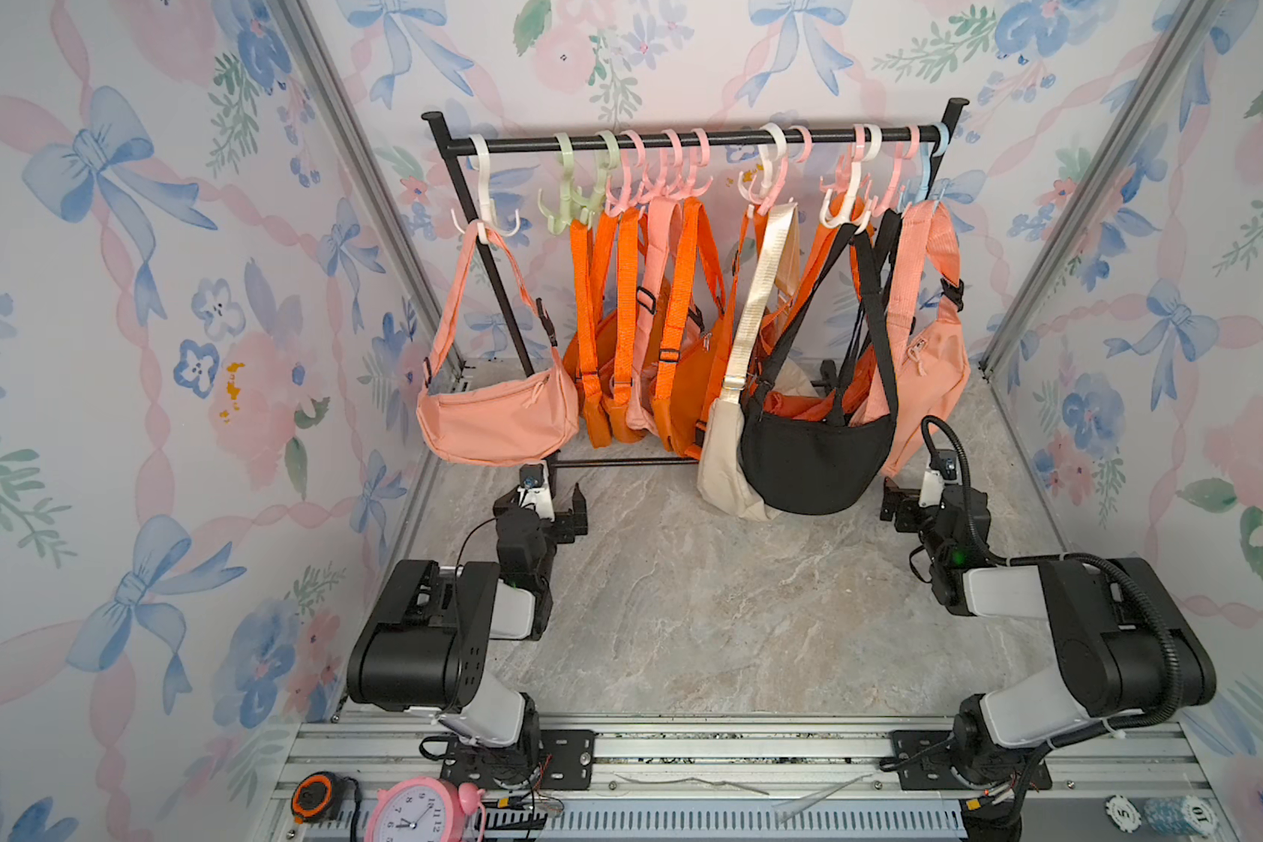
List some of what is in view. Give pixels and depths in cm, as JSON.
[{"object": "black crossbody bag front", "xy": [791, 464], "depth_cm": 96.5}, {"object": "beige crossbody bag", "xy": [721, 480], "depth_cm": 91.8}, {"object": "orange bags left cluster", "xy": [649, 355], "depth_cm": 87.2}]
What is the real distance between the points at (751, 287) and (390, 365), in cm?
67.6
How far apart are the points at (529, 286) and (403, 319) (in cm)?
24.4
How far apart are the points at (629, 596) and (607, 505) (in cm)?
17.7
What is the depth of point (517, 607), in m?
0.687
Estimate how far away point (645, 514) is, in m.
1.004
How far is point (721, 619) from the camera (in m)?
0.884
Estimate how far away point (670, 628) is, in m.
0.875
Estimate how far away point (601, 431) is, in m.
0.960
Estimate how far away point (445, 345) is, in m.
0.809
